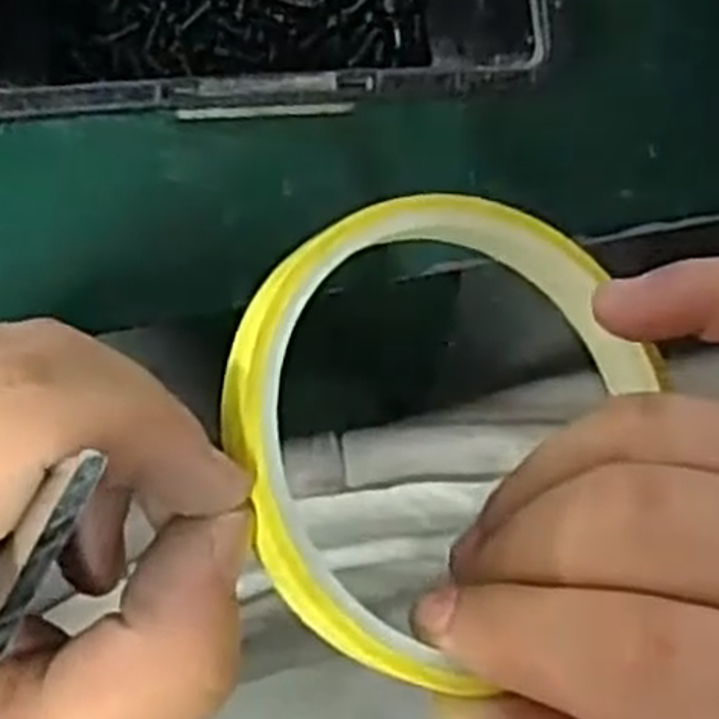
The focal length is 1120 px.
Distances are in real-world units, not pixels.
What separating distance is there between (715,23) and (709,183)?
0.139ft

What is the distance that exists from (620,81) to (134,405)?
0.175m

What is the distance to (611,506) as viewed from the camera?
0.606ft

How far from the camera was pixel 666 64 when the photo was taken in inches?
11.38

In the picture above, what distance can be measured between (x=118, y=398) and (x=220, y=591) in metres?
0.035

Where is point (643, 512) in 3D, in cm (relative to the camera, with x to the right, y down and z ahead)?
(4.4, 2.3, 18.4)

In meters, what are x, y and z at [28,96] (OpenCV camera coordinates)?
(-0.061, -0.048, 0.198)

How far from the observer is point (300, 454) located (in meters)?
0.398

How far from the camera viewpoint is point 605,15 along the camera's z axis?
286mm

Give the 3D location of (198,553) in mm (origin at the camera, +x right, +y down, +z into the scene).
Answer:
(-25, 30, 178)

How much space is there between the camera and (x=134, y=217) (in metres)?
0.263

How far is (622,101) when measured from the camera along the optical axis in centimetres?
28.7

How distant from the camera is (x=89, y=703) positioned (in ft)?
0.554

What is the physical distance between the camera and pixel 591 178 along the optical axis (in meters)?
0.284

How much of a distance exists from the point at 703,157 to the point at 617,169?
0.074 feet

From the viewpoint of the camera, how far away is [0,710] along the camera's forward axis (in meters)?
0.170

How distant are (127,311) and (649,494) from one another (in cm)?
13.2
